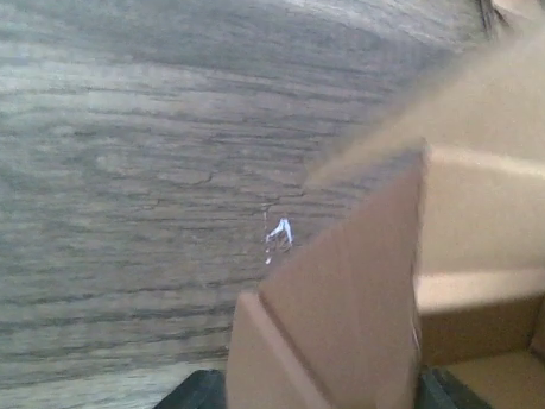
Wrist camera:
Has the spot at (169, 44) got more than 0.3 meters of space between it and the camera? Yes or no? no
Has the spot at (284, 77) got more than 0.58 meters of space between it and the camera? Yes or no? no
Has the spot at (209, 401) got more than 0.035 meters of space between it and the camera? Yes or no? yes
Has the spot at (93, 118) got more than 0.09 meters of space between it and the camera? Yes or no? yes
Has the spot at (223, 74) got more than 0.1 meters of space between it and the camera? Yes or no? yes
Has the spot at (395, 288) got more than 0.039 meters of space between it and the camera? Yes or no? yes
